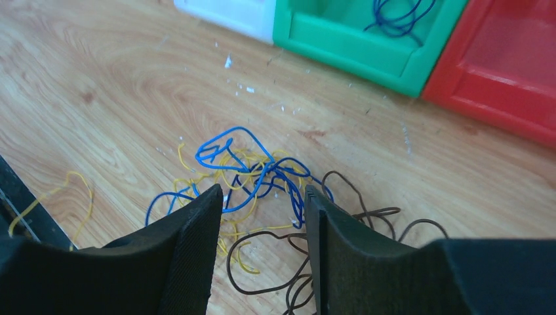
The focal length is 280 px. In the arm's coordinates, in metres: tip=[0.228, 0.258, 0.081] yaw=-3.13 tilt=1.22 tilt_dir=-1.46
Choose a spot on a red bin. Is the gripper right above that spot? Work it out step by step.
Red bin: pixel (493, 77)
Spot straight below the gripper: (293, 212)
Error right in the image ≈ 0.129 m
Error up in the image ≈ 0.065 m
Image right, in the arm's axes = (cos(yaw), sin(yaw)) = (cos(-3.13), sin(-3.13)) = (-1.000, -0.012)
Image up, in the arm's axes = (-sin(yaw), cos(yaw)) = (0.012, -1.000)
Move = error right * image right + error up * image up = 0.129 * (-1.000, -0.012) + 0.065 * (0.012, -1.000) = (-0.128, -0.067) m
Goal = tip + move = (0.228, 0.258) + (-0.128, -0.067) = (0.100, 0.191) m
Distance to move = sqrt((-0.128)^2 + (-0.067)^2) = 0.144 m
Lined up (within 0.02 m)? 0.144 >= 0.02, so no
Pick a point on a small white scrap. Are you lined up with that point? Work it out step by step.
Small white scrap: pixel (228, 59)
Spot straight below the gripper: (293, 212)
Error right in the image ≈ -0.061 m
Error up in the image ≈ 0.152 m
Image right, in the arm's axes = (cos(yaw), sin(yaw)) = (cos(-3.13), sin(-3.13)) = (-1.000, -0.012)
Image up, in the arm's axes = (-sin(yaw), cos(yaw)) = (0.012, -1.000)
Move = error right * image right + error up * image up = -0.061 * (-1.000, -0.012) + 0.152 * (0.012, -1.000) = (0.063, -0.151) m
Goal = tip + move = (0.228, 0.258) + (0.063, -0.151) = (0.291, 0.107) m
Distance to move = sqrt(0.063^2 + (-0.151)^2) = 0.164 m
Lined up (within 0.02 m)? 0.164 >= 0.02, so no
